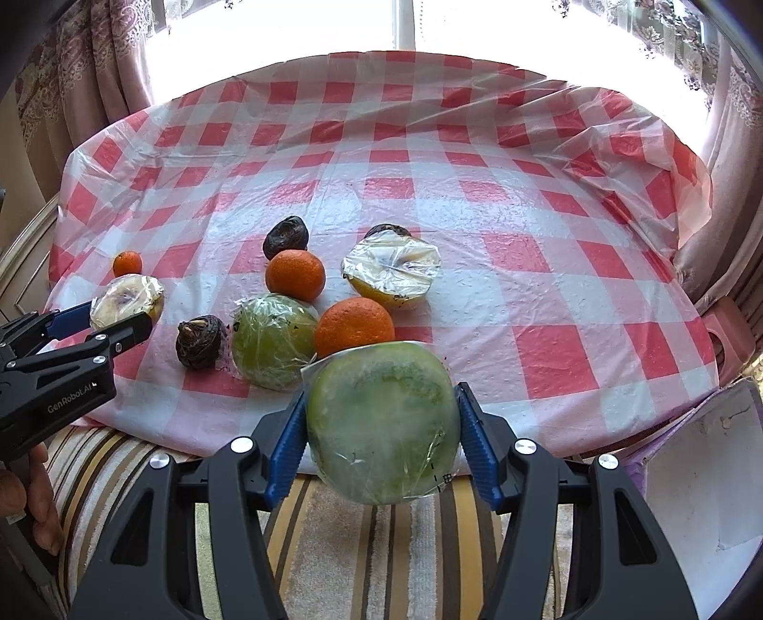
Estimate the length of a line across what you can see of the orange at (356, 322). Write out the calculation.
Real span ≈ 4.0 cm
Edge pixels: (315, 333), (389, 315)
Span in pixels = √((389 - 315)² + (333 - 315)²) = 76 px
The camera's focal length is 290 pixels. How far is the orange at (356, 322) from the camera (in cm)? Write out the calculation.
Distance = focal length · real span / span in pixels = 290 · 4.0 / 76 = 15.3 cm
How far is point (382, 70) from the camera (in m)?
0.419
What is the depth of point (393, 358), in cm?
10.2
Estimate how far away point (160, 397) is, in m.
0.156
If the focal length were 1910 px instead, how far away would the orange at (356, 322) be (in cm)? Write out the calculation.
Distance = focal length · real span / span in pixels = 1910 · 4.0 / 76 = 100.5 cm
